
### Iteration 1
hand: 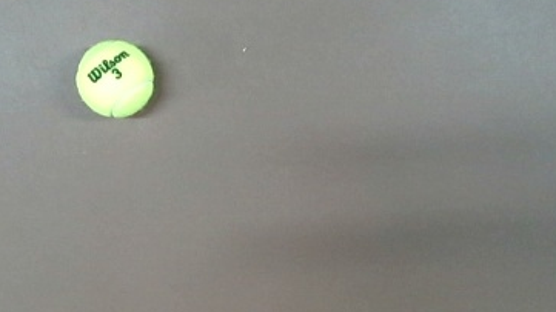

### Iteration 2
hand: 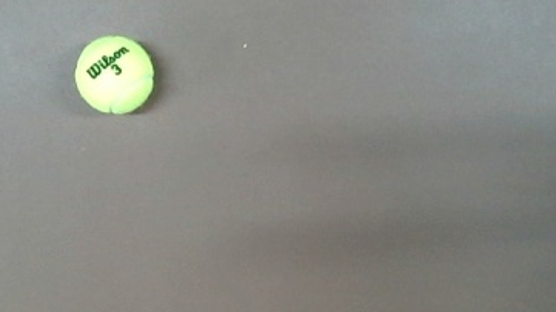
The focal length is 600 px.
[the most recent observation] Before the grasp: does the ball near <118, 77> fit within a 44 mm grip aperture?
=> No
